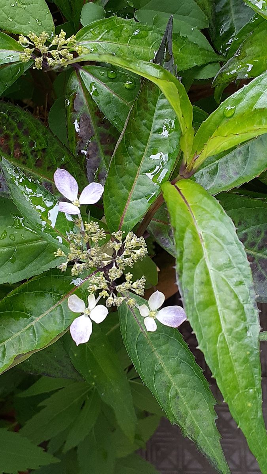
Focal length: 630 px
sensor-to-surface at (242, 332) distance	0.259 metres
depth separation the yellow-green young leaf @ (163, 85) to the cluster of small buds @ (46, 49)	0.062 metres
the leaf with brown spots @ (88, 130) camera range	0.357 metres
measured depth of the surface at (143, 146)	0.311 metres
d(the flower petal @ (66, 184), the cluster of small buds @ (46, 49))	0.073 metres
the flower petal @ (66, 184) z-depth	0.313 metres
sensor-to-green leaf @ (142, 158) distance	0.313 metres
